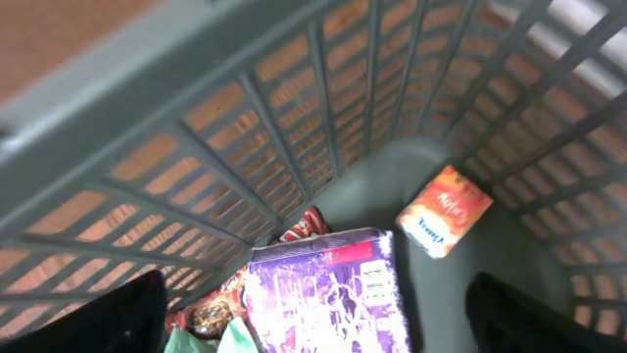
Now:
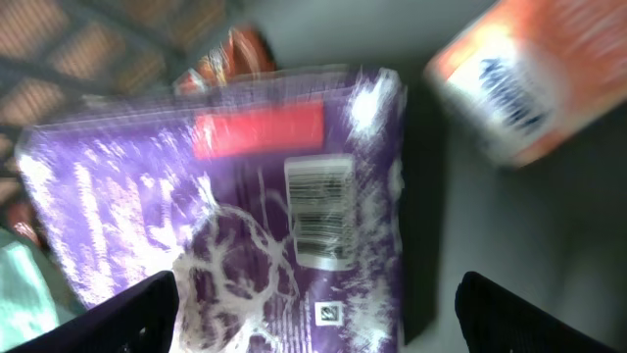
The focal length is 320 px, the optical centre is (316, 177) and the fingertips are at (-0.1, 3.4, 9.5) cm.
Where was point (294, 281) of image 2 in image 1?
[367, 314]
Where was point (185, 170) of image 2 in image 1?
[322, 271]
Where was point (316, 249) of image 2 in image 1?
[374, 297]
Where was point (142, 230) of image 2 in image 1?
[302, 300]
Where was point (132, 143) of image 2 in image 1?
[298, 263]
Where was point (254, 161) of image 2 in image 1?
[349, 265]
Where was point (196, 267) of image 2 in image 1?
[330, 309]
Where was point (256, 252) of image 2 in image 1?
[351, 301]
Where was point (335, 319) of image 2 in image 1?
[385, 326]
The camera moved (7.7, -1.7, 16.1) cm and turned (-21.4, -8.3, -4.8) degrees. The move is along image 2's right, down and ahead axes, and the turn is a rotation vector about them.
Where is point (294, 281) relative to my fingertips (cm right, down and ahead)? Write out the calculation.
Match in image 1: (367, 314)
Lens distortion: small
With the camera's turn undone = (367, 314) rotated by (21.4, 8.3, 4.8) degrees = (404, 194)
Shift in x = 404 - 294 = 110 px
Pixels from centre = 404 - 316 = 88 px
Depth = (focal length * move right - pixels from centre * move ahead) / shift = (320 * 7.7 - 88 * 16.1) / 110 = (2464 - 1416.8) / 110 = 1047.2 / 110 = 9.5 cm
Right of the camera = (x - centre x) * depth / focal length = (294 - 316) * 9.5 / 320 = -0.7 cm
Down from the camera = (y - centre y) * depth / focal length = (281 - 177) * 9.5 / 320 = 3.1 cm
From the fingertips = (right, down, depth) - fingertips = (-0.7, 3.1, 9.5) - (-0.1, 3.4, 9.5) = (-0.6, -0.3, 0.0) cm
Between the fingers? yes
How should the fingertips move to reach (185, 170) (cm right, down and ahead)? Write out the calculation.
Match in image 1: (322, 271)
Lens distortion: small
With the camera's turn undone = (322, 271) rotated by (21.4, 8.3, 4.8) degrees = (365, 151)
Shift in x = 365 - 185 = 180 px
Pixels from centre = 365 - 316 = 49 px
Depth = (focal length * move right - pixels from centre * move ahead) / shift = (320 * 7.7 - 49 * 16.1) / 180 = (2464 - 788.9) / 180 = 1675.1 / 180 = 9.3 cm
Right of the camera = (x - centre x) * depth / focal length = (185 - 316) * 9.3 / 320 = -3.8 cm
Down from the camera = (y - centre y) * depth / focal length = (170 - 177) * 9.3 / 320 = -0.2 cm
From the fingertips = (right, down, depth) - fingertips = (-3.8, -0.2, 9.3) - (-0.1, 3.4, 9.5) = (-3.7, -3.6, -0.2) cm
Between the fingers? no
